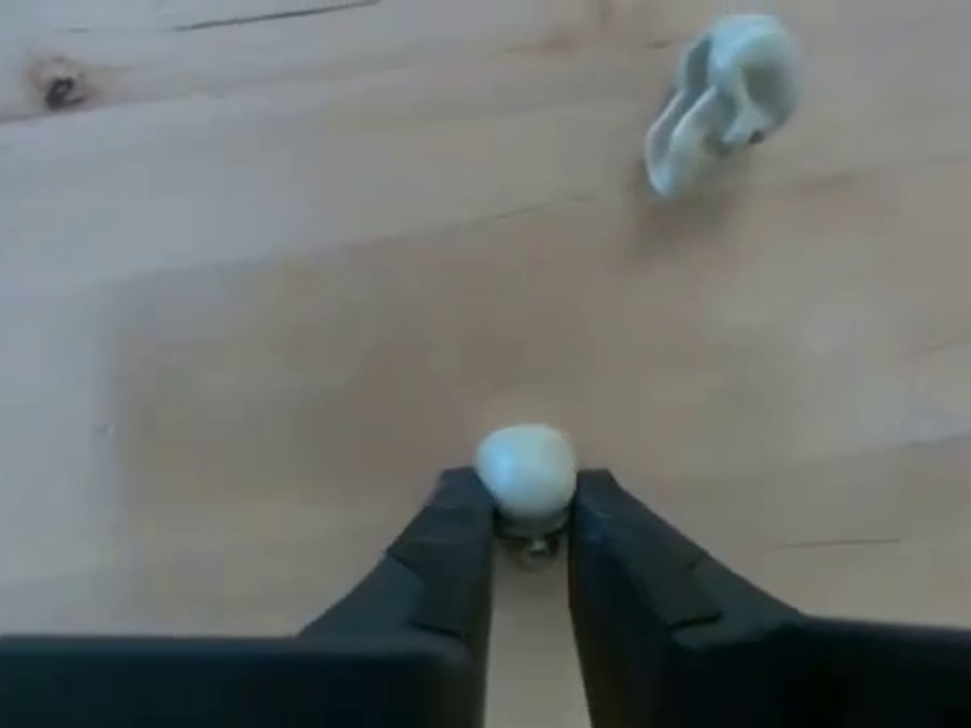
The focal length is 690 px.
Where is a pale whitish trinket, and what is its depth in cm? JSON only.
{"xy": [735, 98], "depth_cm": 8.9}
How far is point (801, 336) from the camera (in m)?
0.103
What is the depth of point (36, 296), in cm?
9.7
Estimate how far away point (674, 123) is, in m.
0.095
